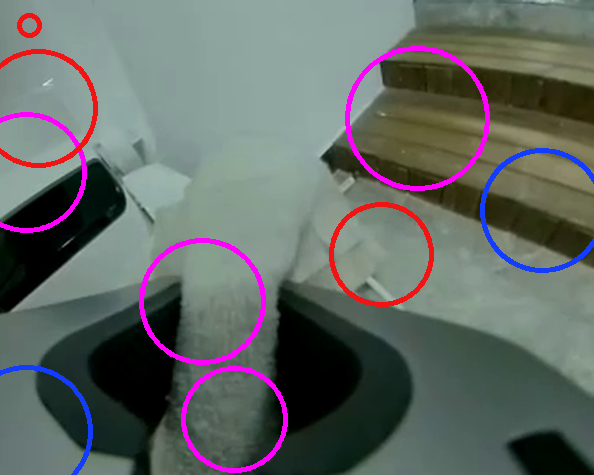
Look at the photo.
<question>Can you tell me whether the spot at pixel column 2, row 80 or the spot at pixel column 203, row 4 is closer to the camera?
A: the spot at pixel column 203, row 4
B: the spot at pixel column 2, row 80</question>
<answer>B</answer>
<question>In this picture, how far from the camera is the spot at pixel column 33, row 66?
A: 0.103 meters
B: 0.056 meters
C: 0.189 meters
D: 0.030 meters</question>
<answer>A</answer>
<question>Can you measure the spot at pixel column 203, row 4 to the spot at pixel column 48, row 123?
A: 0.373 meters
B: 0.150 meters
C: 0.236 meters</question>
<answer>A</answer>
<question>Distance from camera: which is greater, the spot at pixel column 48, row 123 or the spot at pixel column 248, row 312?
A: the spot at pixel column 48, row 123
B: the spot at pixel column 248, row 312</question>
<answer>A</answer>
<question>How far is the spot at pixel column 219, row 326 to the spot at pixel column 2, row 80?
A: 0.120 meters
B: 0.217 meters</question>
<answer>B</answer>
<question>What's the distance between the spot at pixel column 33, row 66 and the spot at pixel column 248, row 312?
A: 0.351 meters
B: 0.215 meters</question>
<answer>B</answer>
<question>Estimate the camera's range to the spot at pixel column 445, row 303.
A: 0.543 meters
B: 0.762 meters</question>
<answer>A</answer>
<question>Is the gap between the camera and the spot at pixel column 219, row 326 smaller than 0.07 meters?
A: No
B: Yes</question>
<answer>A</answer>
